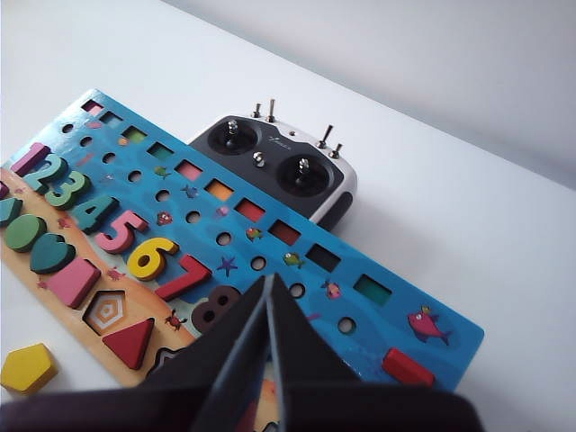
**What is the distance between the camera and the grey remote controller? Tell me briefly. It may not be in the frame, in which case answer "n/a".**
From where the picture was taken, the grey remote controller is about 38.4 centimetres away.

**hey which is further back, point (353, 154) or point (321, 267)
Tell me briefly.**
In this photo, of point (353, 154) and point (321, 267), the more distant one is point (353, 154).

**I'd like the distance from the camera to the can. Tell me briefly. It may not be in the frame, in which case answer "n/a".**
n/a

